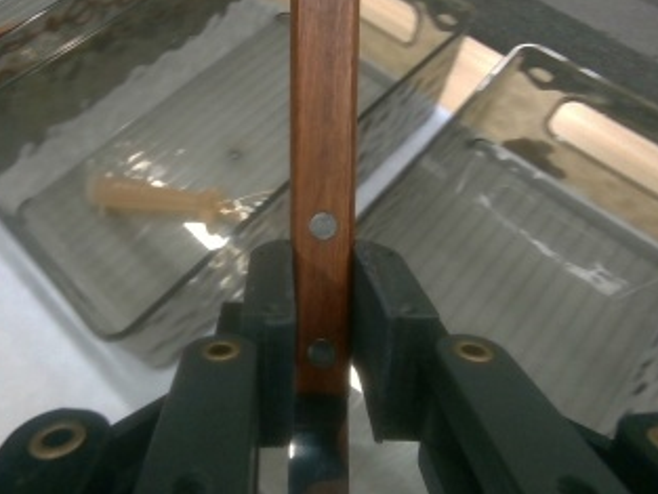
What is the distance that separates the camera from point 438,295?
0.27 m

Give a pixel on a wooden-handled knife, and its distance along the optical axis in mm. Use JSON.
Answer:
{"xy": [322, 129], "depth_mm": 86}

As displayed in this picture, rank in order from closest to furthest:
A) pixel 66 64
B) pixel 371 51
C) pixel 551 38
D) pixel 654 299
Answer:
1. pixel 66 64
2. pixel 654 299
3. pixel 371 51
4. pixel 551 38

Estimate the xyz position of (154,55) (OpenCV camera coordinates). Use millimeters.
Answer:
(-114, -125, 287)

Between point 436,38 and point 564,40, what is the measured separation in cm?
133.0

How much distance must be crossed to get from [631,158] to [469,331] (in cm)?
12.8

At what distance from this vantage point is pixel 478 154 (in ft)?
1.04

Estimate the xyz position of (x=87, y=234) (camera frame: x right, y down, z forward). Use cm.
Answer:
(-15.0, -0.8, 26.9)

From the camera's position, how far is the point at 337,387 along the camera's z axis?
0.286ft

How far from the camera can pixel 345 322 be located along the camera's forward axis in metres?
0.09

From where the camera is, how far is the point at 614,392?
25.5 centimetres

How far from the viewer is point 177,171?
29.3 centimetres

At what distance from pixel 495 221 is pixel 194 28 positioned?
234 mm

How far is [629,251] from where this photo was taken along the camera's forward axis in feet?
0.96

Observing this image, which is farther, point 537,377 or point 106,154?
point 106,154

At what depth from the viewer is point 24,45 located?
0.809ft

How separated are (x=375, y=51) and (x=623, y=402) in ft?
0.87

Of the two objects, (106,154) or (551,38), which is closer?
(106,154)
